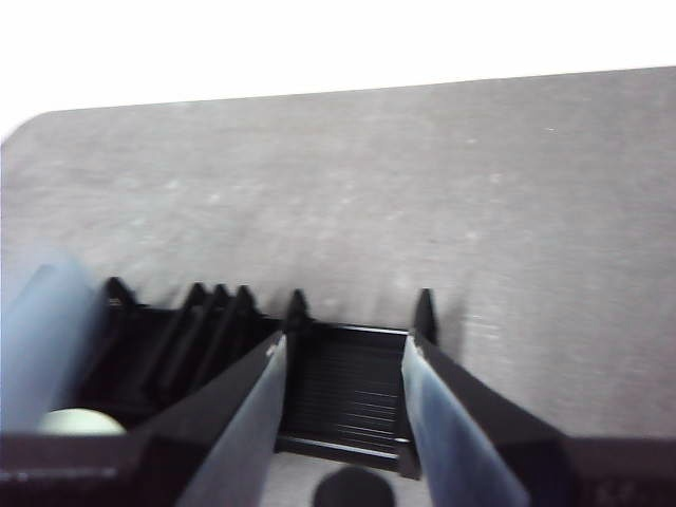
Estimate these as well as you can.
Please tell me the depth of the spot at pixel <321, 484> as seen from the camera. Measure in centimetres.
35.8 cm
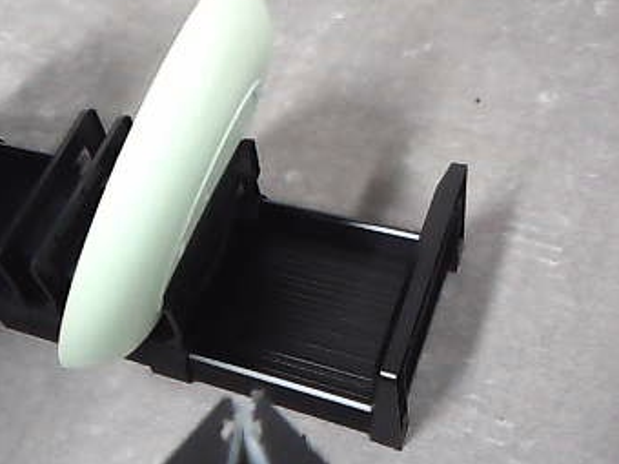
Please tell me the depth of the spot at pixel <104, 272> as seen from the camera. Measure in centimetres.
29.1 cm
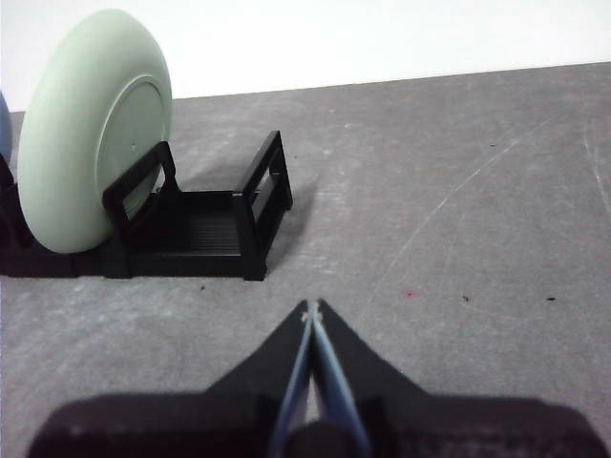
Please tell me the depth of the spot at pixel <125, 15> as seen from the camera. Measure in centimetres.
31.2 cm
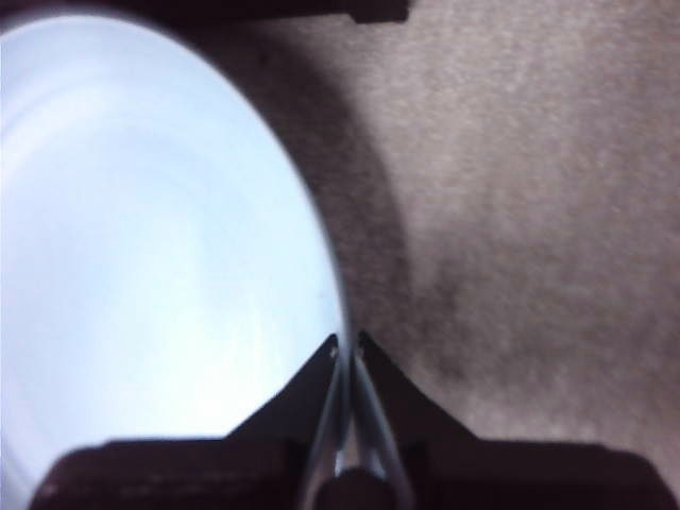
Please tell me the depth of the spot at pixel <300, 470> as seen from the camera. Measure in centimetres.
6.9 cm
